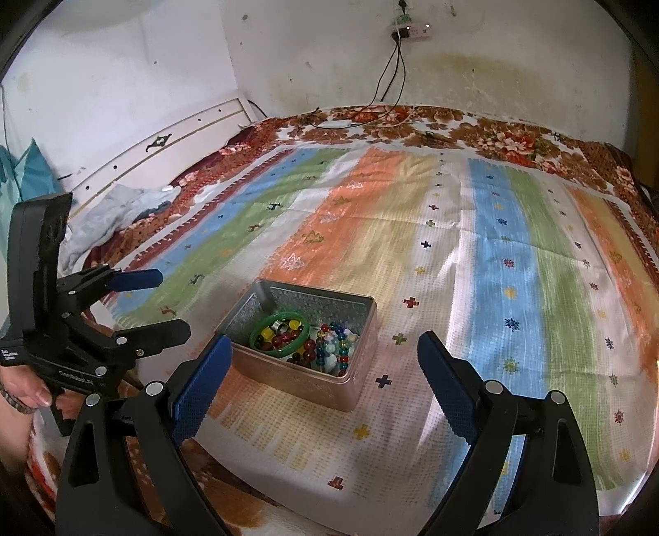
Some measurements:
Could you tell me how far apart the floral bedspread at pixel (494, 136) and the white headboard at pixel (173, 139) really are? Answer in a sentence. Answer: A straight line from the floral bedspread at pixel (494, 136) to the white headboard at pixel (173, 139) would be 52.3 inches long.
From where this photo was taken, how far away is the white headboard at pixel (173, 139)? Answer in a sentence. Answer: From the look of it, the white headboard at pixel (173, 139) is 34.5 inches from the camera.
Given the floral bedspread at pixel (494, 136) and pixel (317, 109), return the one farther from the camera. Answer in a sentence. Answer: Of the floral bedspread at pixel (494, 136) and pixel (317, 109), the more distant from the viewpoint is pixel (317, 109).
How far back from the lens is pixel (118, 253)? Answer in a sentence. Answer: Pixel (118, 253) has a depth from the camera of 19.8 inches.
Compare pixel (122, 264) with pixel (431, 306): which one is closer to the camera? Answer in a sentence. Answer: The nearer to the camera, of pixel (122, 264) and pixel (431, 306), is pixel (431, 306).
